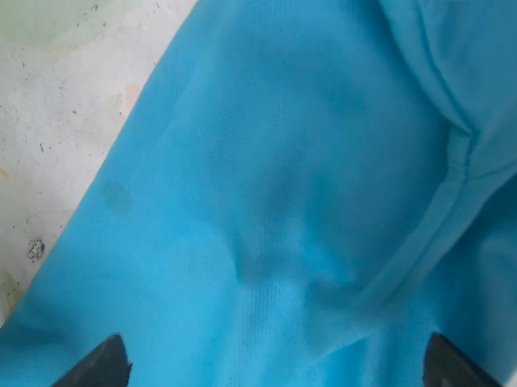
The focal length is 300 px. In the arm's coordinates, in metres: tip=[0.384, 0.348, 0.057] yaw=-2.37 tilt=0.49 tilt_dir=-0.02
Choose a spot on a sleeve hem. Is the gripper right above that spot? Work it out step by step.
Sleeve hem: pixel (426, 47)
Spot straight below the gripper: (300, 296)
Gap right in the picture: about 0.042 m
Gap up in the picture: about 0.089 m
Picture right, in the arm's axes = (cos(yaw), sin(yaw)) = (cos(-2.37), sin(-2.37)) = (-0.717, -0.697)
Picture up, in the arm's axes = (-sin(yaw), cos(yaw)) = (0.697, -0.717)
Move = gap right * picture right + gap up * picture up = 0.042 * (-0.717, -0.697) + 0.089 * (0.697, -0.717) = (0.032, -0.093) m
Goal = tip + move = (0.384, 0.348) + (0.032, -0.093) = (0.416, 0.255) m
Length of the move = sqrt(0.032^2 + (-0.093)^2) = 0.098 m
Lined up (within 0.02 m)? 0.098 >= 0.02, so no
